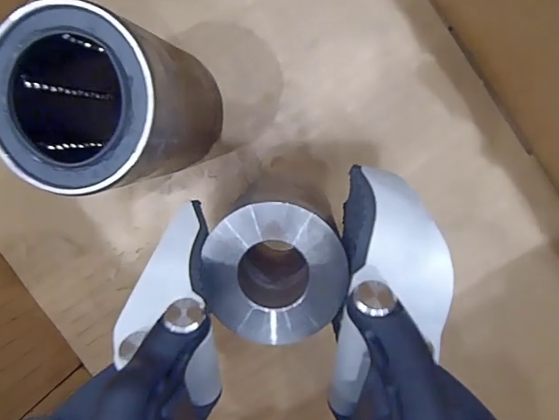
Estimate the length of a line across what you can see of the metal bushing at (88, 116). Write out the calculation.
Physical span ≈ 4.9 cm
Opposite edges: (49, 191), (136, 25)
Apparent span = √((136 − 49)² + (191 − 25)²) = 187 px
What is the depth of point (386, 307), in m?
0.081
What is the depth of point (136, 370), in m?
0.079
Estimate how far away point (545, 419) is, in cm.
17.7
